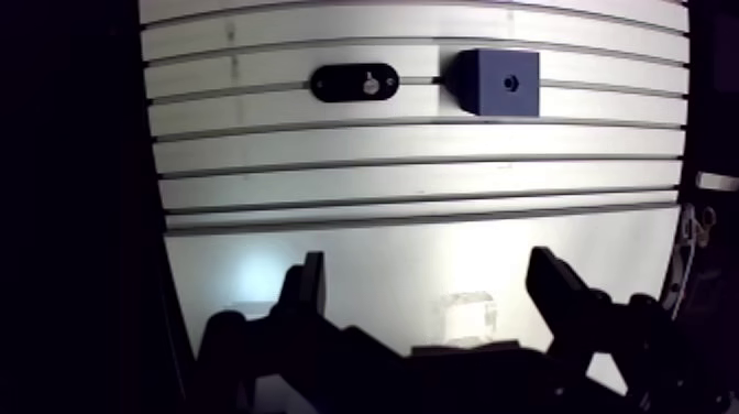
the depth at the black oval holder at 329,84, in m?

0.478 m

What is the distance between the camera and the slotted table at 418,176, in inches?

20.8 in

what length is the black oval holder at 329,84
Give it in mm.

107 mm

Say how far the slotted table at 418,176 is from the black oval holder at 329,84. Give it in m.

0.160 m

